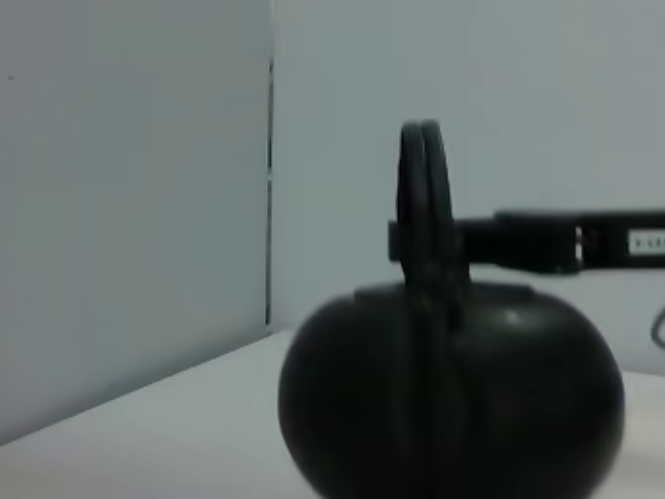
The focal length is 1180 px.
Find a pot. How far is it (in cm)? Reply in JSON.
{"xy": [450, 414], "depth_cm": 37.9}
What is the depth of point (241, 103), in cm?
90.2
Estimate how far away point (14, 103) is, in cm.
67.6
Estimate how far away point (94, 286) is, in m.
0.751
